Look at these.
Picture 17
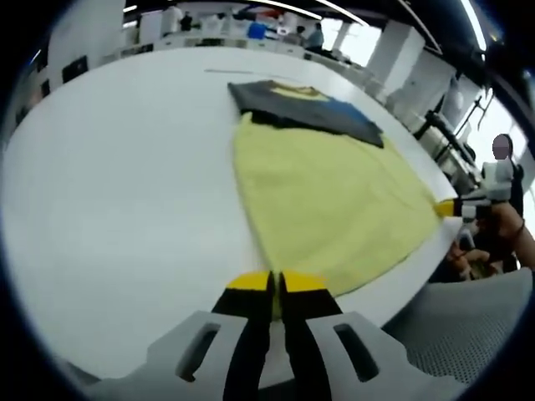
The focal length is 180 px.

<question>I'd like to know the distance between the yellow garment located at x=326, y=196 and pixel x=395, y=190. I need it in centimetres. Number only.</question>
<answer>14.1</answer>
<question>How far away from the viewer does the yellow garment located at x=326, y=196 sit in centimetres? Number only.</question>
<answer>18.0</answer>
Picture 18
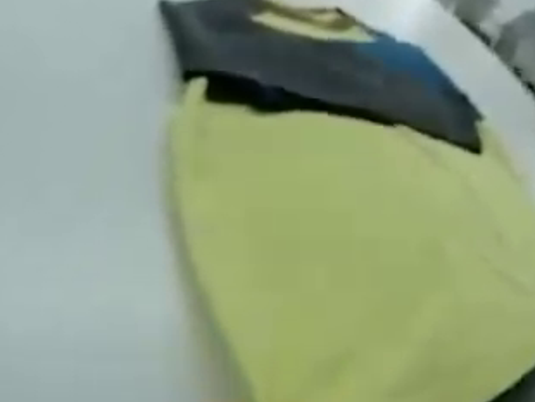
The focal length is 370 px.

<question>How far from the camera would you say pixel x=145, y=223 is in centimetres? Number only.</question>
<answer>17.2</answer>
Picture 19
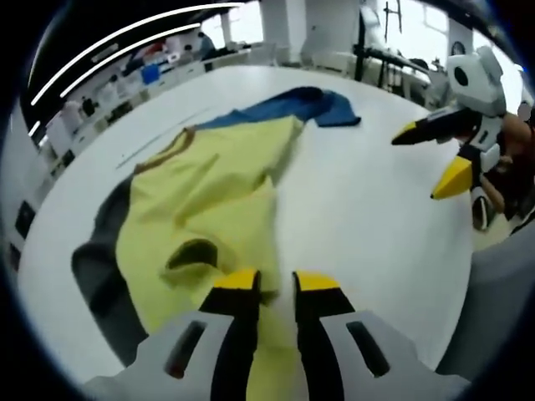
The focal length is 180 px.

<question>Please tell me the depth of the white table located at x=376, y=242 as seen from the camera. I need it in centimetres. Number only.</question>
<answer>14.0</answer>
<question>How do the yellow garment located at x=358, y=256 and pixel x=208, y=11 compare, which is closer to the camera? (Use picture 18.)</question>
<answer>yellow garment located at x=358, y=256</answer>
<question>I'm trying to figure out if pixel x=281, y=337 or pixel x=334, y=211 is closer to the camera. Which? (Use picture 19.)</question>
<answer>pixel x=281, y=337</answer>
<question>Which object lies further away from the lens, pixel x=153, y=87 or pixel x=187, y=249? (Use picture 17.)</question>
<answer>pixel x=153, y=87</answer>
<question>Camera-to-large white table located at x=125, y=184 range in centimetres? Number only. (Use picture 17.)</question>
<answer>13.2</answer>
